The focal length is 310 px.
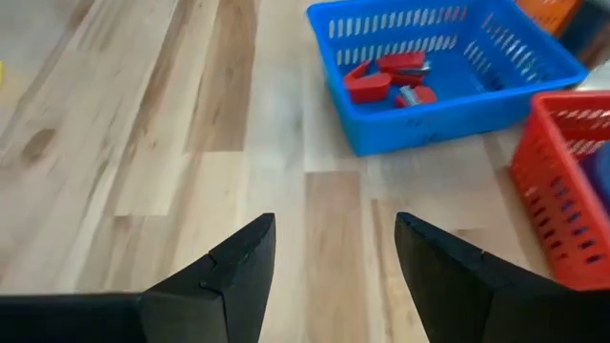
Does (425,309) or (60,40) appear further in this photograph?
(60,40)

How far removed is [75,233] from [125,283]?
50 millimetres

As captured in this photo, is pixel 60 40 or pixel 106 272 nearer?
pixel 106 272

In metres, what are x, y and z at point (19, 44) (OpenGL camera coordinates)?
(-0.275, 0.120, -0.288)

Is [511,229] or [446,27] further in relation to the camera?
[446,27]

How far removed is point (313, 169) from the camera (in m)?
0.22

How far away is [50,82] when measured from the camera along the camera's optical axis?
0.860 feet

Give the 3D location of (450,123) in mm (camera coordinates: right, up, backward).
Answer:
(93, 32, -205)

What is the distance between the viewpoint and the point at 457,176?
0.708 feet

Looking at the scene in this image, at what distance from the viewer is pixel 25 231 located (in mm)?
193

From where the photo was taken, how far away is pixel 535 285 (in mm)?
59

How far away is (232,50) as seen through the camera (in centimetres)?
28.5

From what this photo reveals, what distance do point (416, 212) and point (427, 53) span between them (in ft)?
0.51

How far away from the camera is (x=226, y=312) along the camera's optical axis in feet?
0.20

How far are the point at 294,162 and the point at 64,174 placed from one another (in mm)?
163

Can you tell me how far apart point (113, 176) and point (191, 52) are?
0.14 meters

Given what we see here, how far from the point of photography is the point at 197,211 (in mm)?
201
